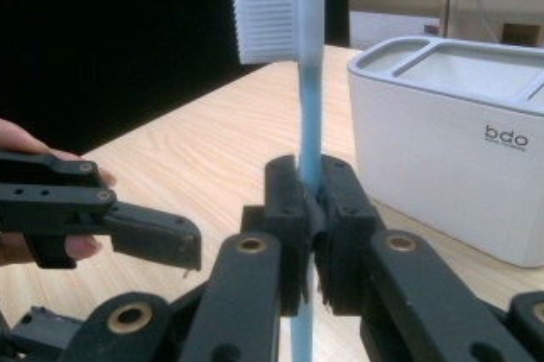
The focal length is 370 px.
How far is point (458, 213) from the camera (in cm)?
23.7
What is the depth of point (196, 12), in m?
0.759
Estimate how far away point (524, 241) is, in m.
0.211
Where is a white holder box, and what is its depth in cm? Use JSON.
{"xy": [487, 120], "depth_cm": 18.8}
